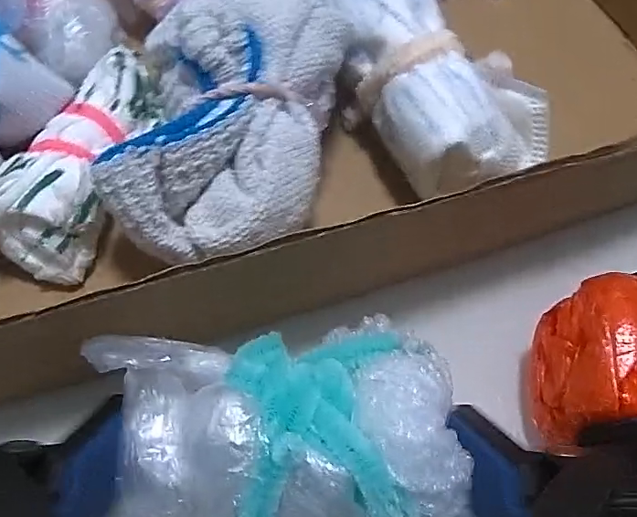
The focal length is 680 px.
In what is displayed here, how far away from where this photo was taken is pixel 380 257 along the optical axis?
16.1 cm

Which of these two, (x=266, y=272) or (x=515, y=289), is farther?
(x=515, y=289)

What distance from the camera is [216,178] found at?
0.155 meters

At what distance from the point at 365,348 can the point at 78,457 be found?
0.187ft

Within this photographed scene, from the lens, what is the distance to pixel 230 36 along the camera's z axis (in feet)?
0.521

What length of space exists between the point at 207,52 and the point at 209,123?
0.062ft

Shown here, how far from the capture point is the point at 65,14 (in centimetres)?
18.3

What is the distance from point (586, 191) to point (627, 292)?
0.043 m

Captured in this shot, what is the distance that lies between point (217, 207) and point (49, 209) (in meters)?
0.041

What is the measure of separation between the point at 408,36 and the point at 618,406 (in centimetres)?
11.1

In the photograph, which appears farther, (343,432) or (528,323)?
(528,323)

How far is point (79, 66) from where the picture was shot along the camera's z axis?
182 mm

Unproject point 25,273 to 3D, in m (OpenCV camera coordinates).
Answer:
(-0.077, 0.004, 0.168)

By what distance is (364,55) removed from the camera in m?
0.185

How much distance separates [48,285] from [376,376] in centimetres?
9.3

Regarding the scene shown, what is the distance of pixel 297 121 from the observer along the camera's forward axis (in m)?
0.160

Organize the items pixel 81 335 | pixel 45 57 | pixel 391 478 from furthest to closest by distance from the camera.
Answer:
1. pixel 45 57
2. pixel 81 335
3. pixel 391 478

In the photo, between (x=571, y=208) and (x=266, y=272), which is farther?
(x=571, y=208)

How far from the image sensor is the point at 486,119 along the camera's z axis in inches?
6.71

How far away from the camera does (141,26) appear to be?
0.217 meters

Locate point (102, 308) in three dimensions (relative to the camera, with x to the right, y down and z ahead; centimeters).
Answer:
(-4.2, 1.0, 12.9)

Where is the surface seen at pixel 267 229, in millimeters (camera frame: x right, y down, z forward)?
(-11, -6, 150)

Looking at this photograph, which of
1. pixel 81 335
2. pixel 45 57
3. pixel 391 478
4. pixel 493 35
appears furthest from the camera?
pixel 493 35
